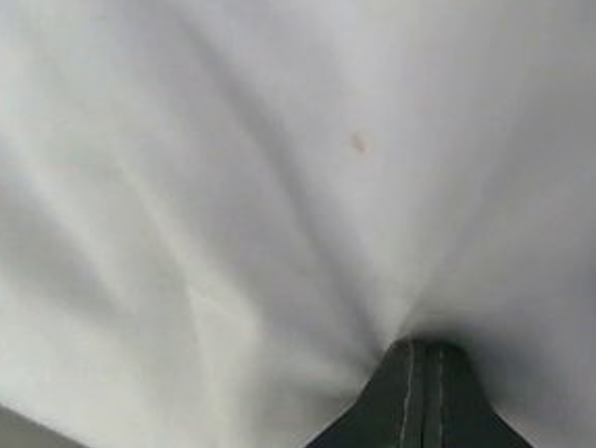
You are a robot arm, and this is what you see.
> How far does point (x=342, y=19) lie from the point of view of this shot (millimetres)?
123 mm
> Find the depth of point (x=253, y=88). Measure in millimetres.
131 mm
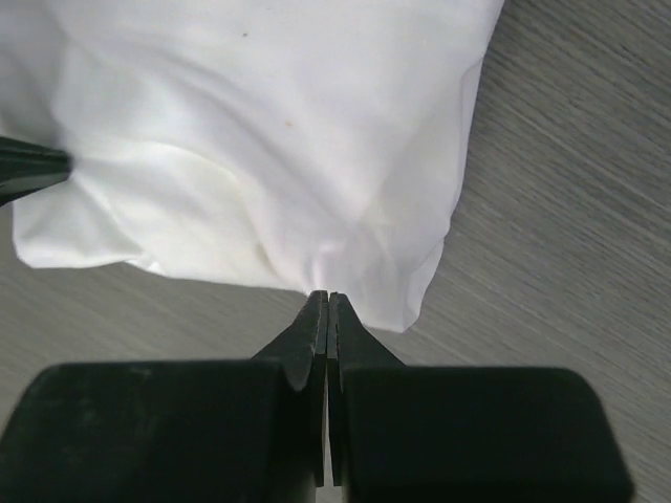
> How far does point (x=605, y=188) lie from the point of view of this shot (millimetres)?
165 mm
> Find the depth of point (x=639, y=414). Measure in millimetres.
199 mm
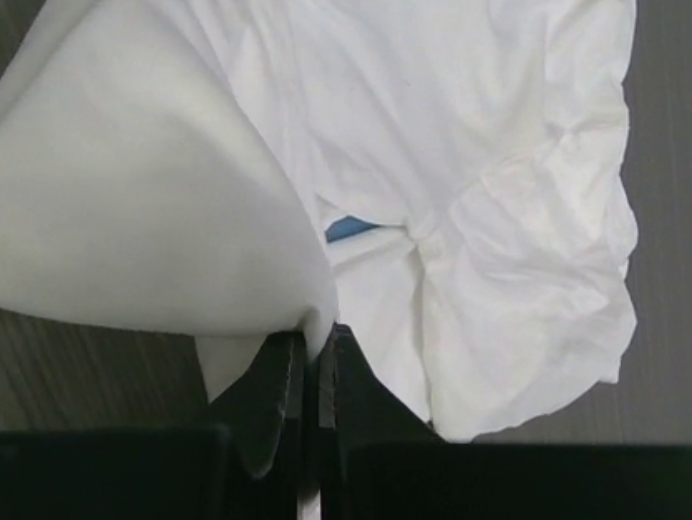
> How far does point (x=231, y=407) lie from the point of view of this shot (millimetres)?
91 mm
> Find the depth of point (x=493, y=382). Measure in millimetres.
325 mm
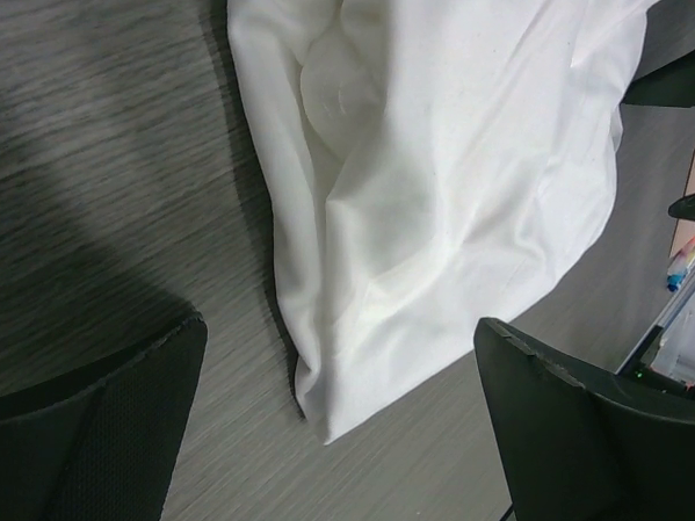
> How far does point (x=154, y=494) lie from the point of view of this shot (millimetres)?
109 mm
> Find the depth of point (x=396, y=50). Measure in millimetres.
112 mm
